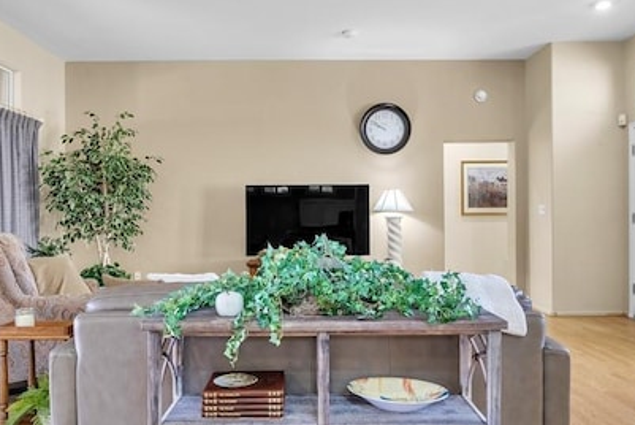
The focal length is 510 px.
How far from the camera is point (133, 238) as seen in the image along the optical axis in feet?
18.9

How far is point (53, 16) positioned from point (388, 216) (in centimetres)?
381

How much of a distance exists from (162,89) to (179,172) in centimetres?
95

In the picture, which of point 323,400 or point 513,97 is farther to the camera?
point 513,97

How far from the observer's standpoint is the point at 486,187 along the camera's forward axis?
717 cm

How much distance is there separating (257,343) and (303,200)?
3.89 meters

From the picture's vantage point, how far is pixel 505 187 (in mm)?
7175

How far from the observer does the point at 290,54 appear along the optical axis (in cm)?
566

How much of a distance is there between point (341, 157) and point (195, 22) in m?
2.13

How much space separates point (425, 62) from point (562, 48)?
1.41 meters

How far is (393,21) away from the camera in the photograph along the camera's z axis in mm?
4758

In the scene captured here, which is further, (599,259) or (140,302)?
(599,259)

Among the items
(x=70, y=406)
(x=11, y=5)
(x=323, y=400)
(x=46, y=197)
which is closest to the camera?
(x=323, y=400)

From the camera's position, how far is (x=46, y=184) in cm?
517

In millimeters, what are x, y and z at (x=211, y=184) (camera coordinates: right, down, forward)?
(-1219, -311, 5863)

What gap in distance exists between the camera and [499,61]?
5992 mm

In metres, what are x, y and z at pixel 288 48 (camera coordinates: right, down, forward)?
(-0.30, -1.72, 5.46)

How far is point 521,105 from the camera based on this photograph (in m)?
6.02

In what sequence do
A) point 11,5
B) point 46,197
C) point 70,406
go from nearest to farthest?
point 70,406, point 11,5, point 46,197

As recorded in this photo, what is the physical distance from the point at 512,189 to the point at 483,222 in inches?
44.9

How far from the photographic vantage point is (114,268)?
16.1 feet

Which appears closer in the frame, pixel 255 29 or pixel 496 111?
pixel 255 29

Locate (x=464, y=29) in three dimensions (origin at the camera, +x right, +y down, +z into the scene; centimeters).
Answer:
(140, -174, 500)
